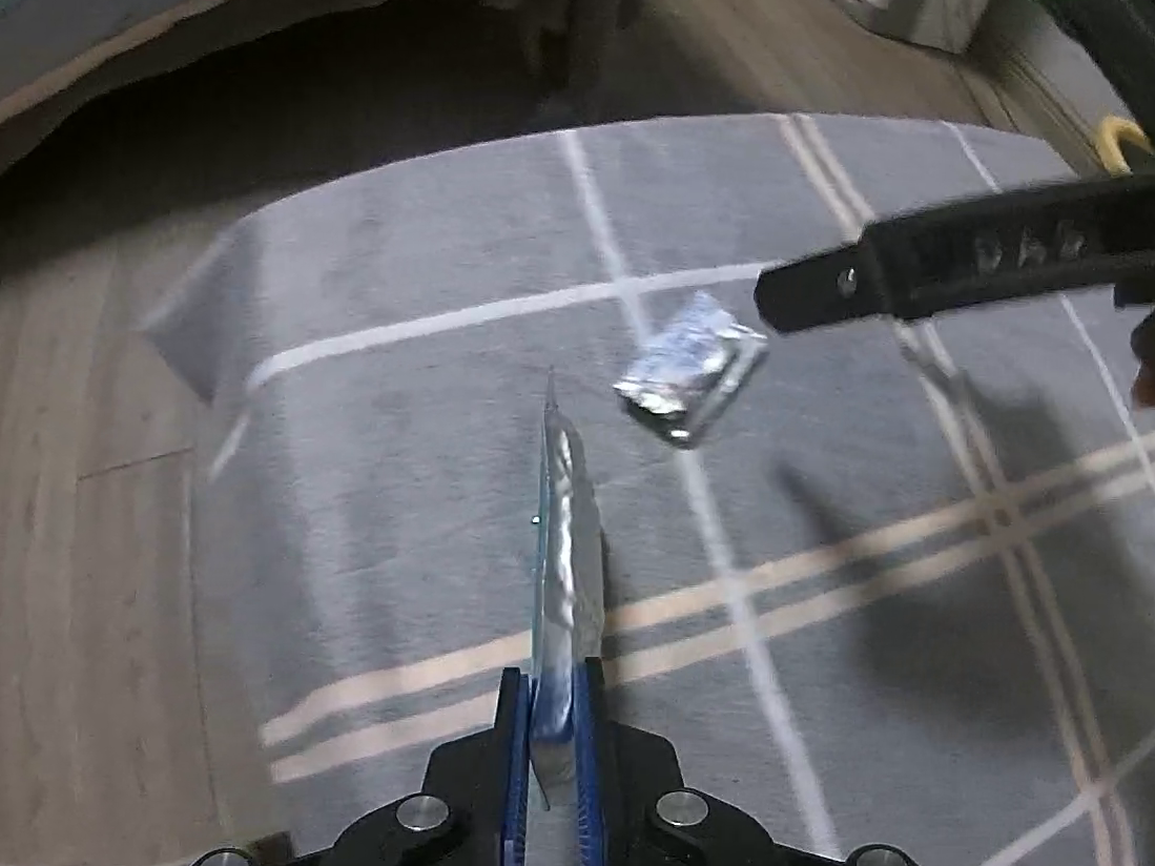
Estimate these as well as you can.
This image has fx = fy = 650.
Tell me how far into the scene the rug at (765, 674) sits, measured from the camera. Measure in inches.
Estimated at 7 in.

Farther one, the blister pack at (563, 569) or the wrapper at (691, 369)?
The wrapper is the farther one.

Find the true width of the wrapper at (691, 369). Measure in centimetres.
Roughly 4 cm.

